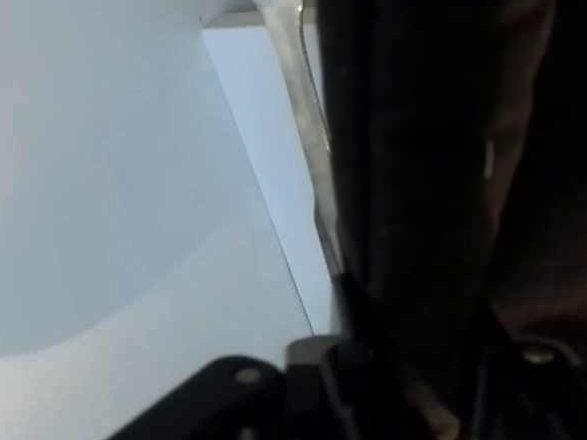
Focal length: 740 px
From where the picture was taken, the spot at pixel 81,423 is about 13.3 inches away.
The spot at pixel 280,112 is farther from the camera than the spot at pixel 375,126 by 8.6 inches.
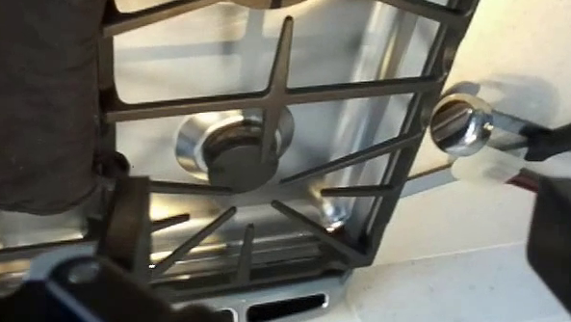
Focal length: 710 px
From where the picture was taken, the spot at pixel 94,31 is about 15.3 inches away.
The spot at pixel 367,251 is farther from the camera than the spot at pixel 139,236 by 23.5 inches.
